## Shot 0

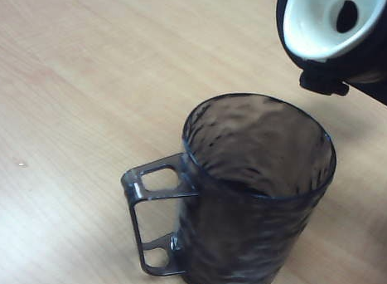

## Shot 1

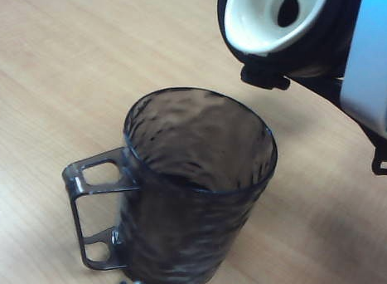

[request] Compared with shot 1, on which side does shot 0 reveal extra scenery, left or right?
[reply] Left.
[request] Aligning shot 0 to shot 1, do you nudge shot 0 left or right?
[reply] Left.
